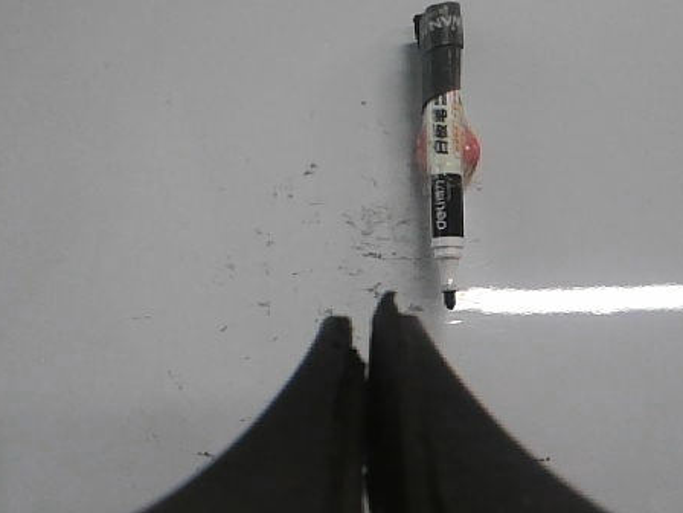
Input: Between the whiteboard at (86, 95) and the black-and-white marker at (445, 158), how far is it?
Output: 177 mm
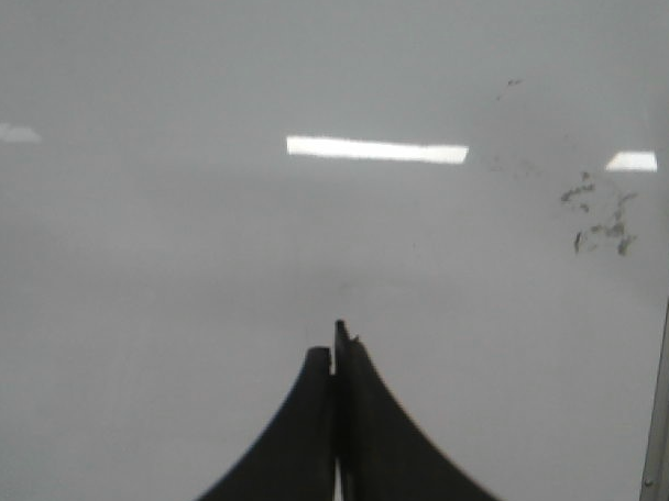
Input: Between the board at (146, 264) and the spot at (431, 499), how far is it?
Output: 333 mm
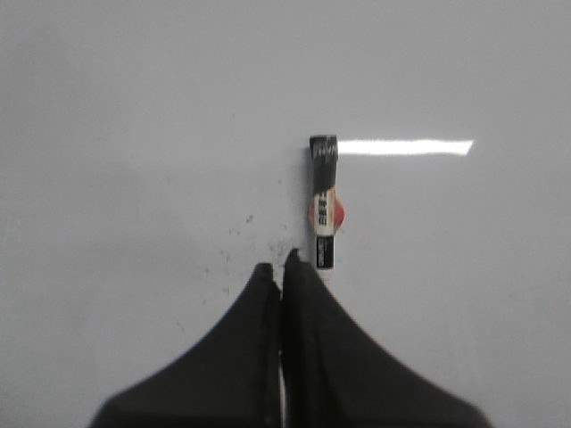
Input: Between the marker at (323, 205) and the board at (135, 134), how far is it?
Output: 166 mm
